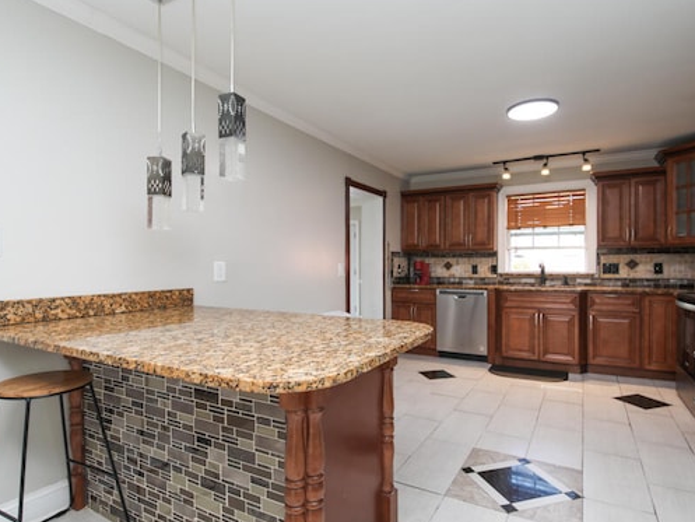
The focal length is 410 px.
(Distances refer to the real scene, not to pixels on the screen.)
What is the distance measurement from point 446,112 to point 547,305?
2337 millimetres

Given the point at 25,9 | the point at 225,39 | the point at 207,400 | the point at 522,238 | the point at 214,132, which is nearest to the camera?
the point at 207,400

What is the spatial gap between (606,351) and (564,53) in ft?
9.94

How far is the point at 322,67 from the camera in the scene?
2.57m

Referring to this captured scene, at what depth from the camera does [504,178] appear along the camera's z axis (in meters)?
4.98

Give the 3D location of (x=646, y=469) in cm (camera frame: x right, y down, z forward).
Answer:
(167, 117, 219)

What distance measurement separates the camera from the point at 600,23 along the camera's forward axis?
2.04 metres

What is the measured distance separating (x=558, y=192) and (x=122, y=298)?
15.4 feet

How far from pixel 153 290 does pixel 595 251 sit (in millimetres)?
4563

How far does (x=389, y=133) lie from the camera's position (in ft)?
12.5

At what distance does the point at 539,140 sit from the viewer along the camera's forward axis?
3932mm

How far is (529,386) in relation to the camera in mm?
3732

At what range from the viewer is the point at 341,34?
2.20m

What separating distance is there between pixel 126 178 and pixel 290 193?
4.38 ft

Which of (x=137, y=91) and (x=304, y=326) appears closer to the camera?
(x=304, y=326)

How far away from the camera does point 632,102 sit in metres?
3.00

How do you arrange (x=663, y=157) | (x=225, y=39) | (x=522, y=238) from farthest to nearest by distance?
(x=522, y=238) → (x=663, y=157) → (x=225, y=39)

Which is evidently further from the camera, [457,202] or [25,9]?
[457,202]

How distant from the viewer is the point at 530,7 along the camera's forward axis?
1951 millimetres

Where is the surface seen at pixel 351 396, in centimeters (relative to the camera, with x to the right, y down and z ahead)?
(2, 50, 150)

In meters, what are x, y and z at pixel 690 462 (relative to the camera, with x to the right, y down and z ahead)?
(1.97, 1.16, 2.24)

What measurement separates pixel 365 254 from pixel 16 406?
3.80 m

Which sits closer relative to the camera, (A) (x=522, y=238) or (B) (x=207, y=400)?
(B) (x=207, y=400)
